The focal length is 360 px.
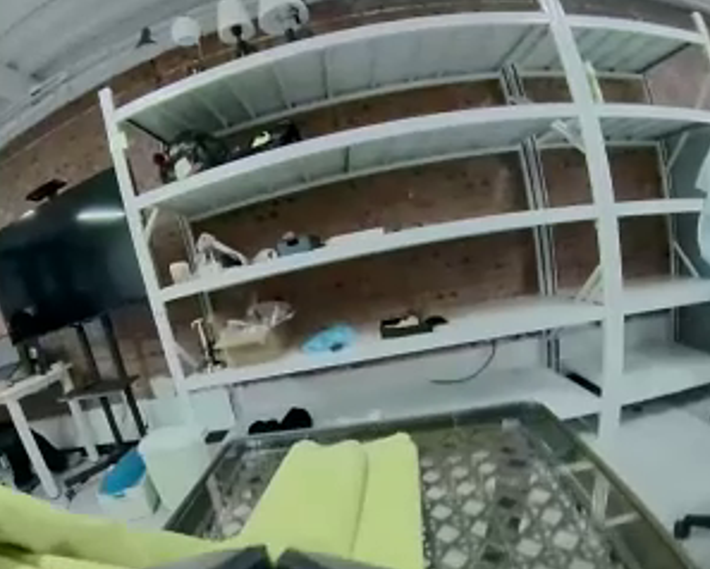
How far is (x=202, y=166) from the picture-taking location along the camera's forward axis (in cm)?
147.9

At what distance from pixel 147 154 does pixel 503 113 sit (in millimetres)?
1894

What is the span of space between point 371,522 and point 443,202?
1.928 meters

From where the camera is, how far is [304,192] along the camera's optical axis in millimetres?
2058

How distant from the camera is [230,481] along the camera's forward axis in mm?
518

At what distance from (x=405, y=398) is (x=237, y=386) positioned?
1006 millimetres

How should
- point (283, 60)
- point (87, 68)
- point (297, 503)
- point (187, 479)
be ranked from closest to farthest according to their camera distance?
point (297, 503), point (187, 479), point (283, 60), point (87, 68)

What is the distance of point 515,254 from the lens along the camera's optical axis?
210.4cm

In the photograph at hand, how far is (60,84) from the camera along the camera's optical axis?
5.896 feet

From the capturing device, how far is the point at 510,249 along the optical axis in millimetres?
2104

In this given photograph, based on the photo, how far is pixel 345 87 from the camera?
1891mm

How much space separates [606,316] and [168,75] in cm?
261.9

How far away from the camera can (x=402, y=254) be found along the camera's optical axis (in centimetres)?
208.9

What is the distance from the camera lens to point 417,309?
2109 millimetres

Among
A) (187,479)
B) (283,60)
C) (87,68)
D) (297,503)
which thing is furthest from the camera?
(87,68)

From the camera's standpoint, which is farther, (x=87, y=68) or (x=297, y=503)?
(x=87, y=68)

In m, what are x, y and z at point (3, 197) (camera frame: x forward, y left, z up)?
(1.934, 2.463, 0.819)

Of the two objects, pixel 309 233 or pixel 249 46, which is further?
pixel 309 233

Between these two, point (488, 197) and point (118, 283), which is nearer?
point (118, 283)

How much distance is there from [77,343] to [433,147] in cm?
246.7

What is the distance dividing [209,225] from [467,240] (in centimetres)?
146.7

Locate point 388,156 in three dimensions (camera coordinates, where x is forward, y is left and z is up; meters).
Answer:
(1.835, -0.172, 0.630)

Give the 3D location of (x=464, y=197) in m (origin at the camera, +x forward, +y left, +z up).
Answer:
(2.085, -0.613, 0.494)
